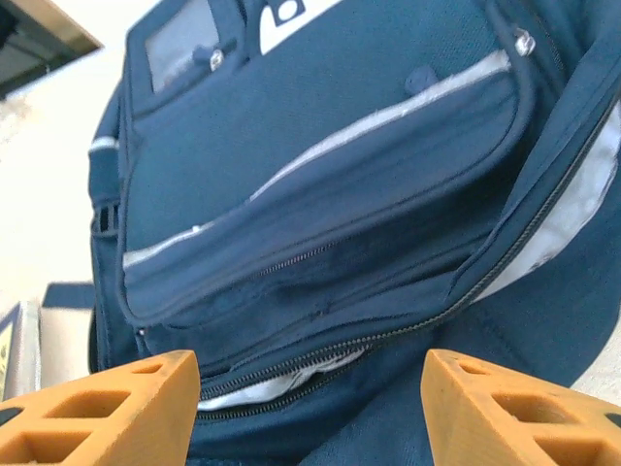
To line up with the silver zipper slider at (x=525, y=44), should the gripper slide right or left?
Right.
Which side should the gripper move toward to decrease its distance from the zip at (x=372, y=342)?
Right.
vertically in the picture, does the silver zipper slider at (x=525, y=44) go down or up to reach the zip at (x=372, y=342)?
Down.
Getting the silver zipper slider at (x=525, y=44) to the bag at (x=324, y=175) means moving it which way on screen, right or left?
Left.
